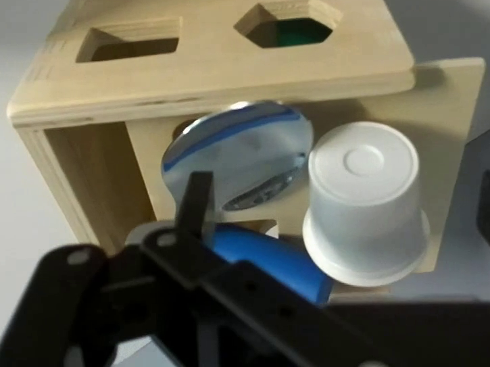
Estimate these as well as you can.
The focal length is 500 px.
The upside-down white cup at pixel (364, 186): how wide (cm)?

4.0 centimetres

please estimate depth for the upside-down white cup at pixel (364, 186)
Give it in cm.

16.8 centimetres

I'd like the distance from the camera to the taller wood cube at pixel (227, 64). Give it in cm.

18.0 centimetres

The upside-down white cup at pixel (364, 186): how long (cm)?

6.3 centimetres

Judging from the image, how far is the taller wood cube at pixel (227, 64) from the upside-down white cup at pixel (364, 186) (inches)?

2.6 inches

